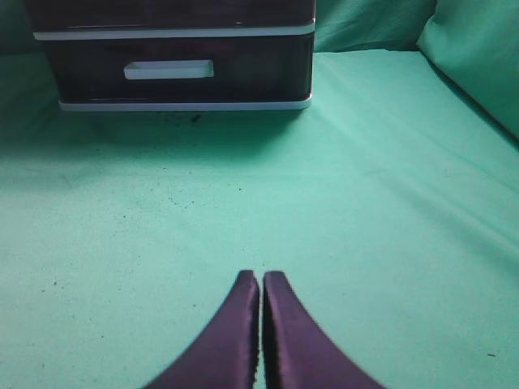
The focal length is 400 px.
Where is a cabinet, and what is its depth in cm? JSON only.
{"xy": [305, 61], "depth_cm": 46.2}
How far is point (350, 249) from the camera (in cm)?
29.9
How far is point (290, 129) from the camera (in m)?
0.450
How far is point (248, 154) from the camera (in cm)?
41.3
